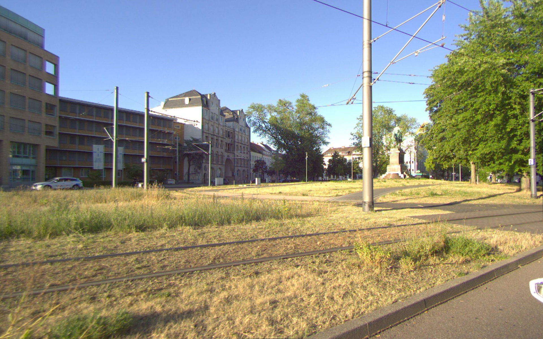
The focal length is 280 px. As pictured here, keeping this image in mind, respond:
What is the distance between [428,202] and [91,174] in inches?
2076

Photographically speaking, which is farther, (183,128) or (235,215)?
(183,128)

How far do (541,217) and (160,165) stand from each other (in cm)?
7109

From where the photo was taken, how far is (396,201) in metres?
15.9

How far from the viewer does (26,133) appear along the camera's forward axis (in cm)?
4415

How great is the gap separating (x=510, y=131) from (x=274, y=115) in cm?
5236

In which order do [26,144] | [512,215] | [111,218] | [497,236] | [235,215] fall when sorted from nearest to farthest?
[497,236] < [111,218] < [235,215] < [512,215] < [26,144]

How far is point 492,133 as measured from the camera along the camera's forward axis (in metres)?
23.6

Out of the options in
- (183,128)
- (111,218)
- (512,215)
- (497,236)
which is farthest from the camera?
(183,128)

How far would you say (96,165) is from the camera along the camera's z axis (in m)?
48.4

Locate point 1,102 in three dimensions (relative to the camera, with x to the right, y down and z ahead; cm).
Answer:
(-3973, -964, 4073)

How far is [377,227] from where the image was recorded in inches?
311

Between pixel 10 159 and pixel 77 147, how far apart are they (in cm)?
1397

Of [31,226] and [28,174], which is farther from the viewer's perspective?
[28,174]

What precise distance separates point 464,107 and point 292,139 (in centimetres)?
4028

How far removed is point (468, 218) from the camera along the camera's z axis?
9.55 metres

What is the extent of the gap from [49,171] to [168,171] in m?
24.3

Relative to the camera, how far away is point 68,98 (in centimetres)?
5477

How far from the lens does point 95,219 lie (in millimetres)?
7639

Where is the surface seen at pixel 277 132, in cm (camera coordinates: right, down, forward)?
(83, -916, 6782)

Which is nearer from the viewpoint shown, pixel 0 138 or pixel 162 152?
pixel 0 138

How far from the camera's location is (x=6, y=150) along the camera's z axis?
41338 millimetres

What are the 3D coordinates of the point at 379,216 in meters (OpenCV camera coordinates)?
(3.77, 1.54, 9.91)
